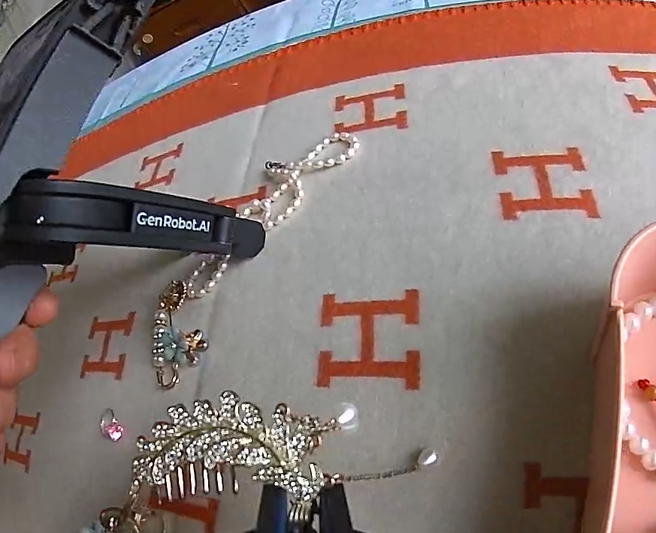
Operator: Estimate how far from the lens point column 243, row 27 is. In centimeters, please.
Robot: 43.3 cm
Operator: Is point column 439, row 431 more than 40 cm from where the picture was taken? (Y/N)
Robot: N
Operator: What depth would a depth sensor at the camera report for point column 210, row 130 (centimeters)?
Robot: 33.7 cm
